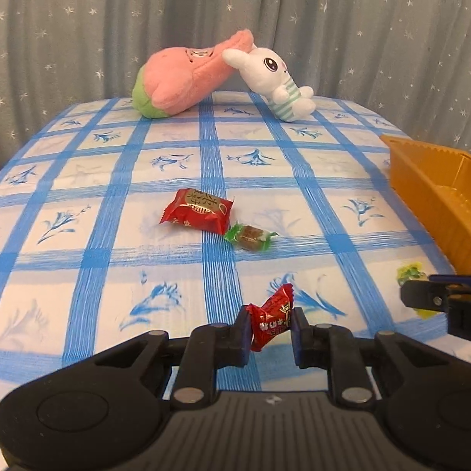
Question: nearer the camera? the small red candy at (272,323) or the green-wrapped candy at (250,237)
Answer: The small red candy

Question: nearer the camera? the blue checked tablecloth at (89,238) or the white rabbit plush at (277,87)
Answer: The blue checked tablecloth

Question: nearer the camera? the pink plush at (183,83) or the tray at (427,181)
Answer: The tray

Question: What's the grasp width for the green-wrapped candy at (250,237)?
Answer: 2.3 cm

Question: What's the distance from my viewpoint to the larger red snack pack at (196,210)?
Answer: 25.6 cm

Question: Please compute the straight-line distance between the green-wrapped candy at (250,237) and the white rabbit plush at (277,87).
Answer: 33.5 cm

